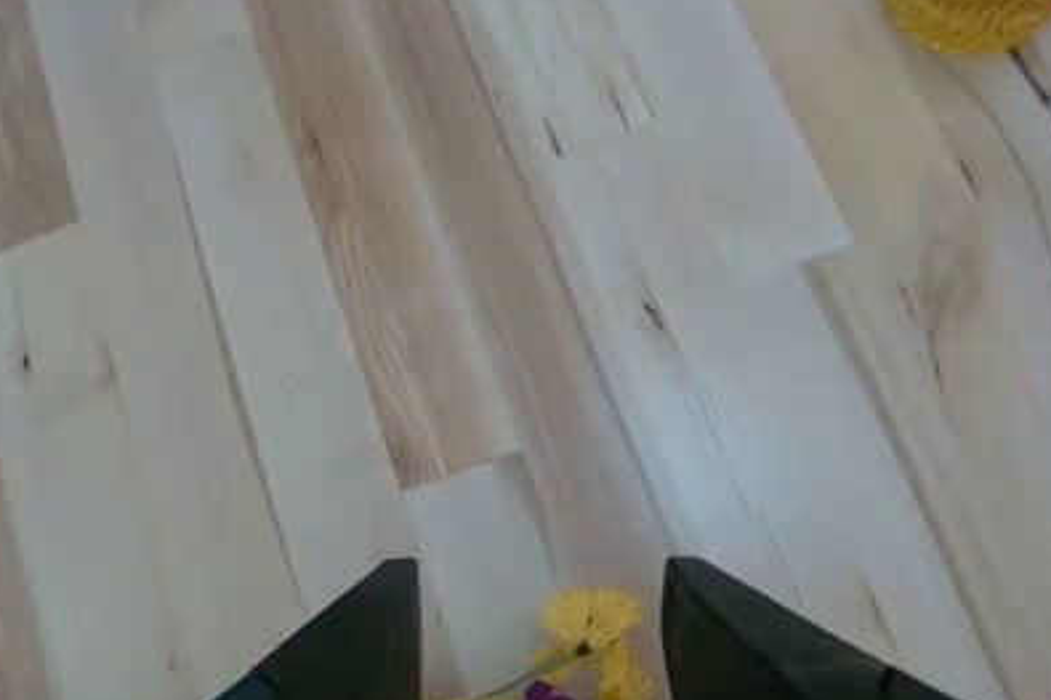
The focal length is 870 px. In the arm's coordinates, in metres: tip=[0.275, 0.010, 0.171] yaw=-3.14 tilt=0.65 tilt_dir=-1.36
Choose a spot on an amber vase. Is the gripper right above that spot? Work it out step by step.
Amber vase: pixel (972, 9)
Going straight down, the gripper lands at: (578, 650)
Error right in the picture ≈ 0.137 m
Error up in the picture ≈ 0.207 m
Picture right, in the arm's axes = (cos(yaw), sin(yaw)) = (cos(-3.14), sin(-3.14)) = (-1.000, -0.002)
Picture up, in the arm's axes = (-sin(yaw), cos(yaw)) = (0.002, -1.000)
Move = error right * picture right + error up * picture up = 0.137 * (-1.000, -0.002) + 0.207 * (0.002, -1.000) = (-0.137, -0.207) m
Target = tip + move = (0.275, 0.010) + (-0.137, -0.207) = (0.138, -0.197) m
Distance to move = sqrt((-0.137)^2 + (-0.207)^2) = 0.248 m
Lined up (within 0.02 m)? 0.248 >= 0.02, so no
